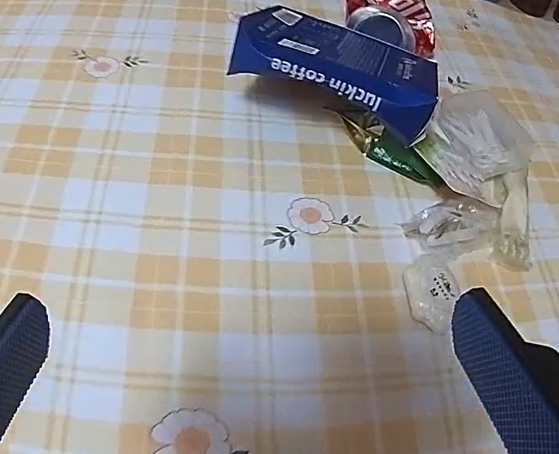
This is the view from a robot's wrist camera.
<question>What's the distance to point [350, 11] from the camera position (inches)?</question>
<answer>17.1 inches</answer>
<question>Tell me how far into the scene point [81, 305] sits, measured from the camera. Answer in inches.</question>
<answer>10.5 inches</answer>
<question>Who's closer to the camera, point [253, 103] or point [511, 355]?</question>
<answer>point [511, 355]</answer>
